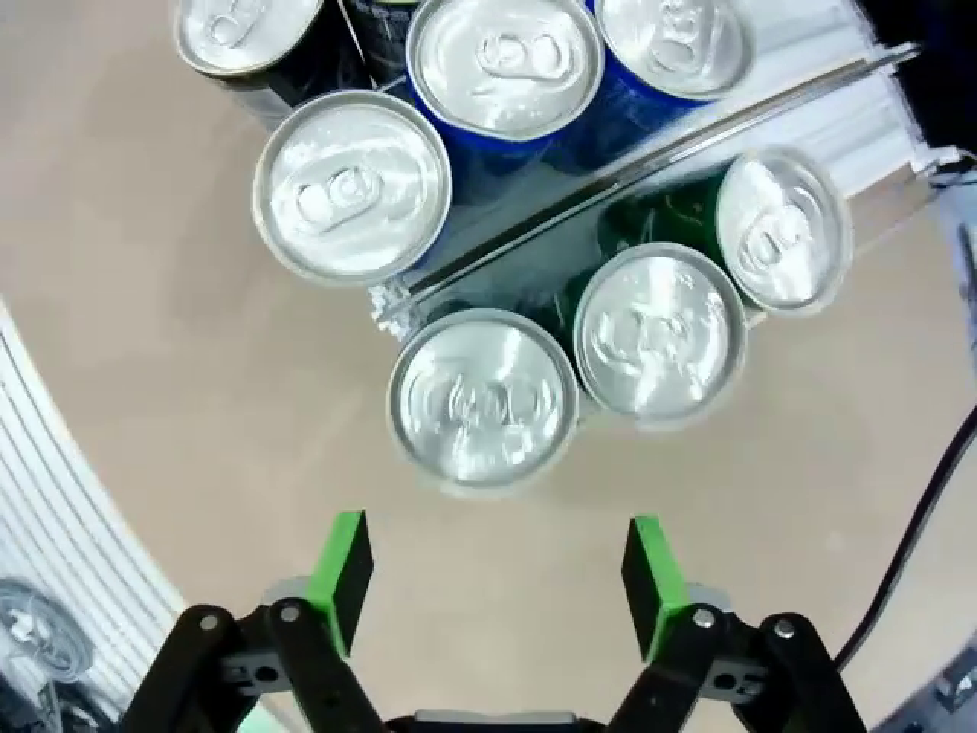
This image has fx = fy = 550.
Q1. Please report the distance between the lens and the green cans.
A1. Approximately 5.8 in.

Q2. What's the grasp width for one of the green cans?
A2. Approximately 2.0 in.

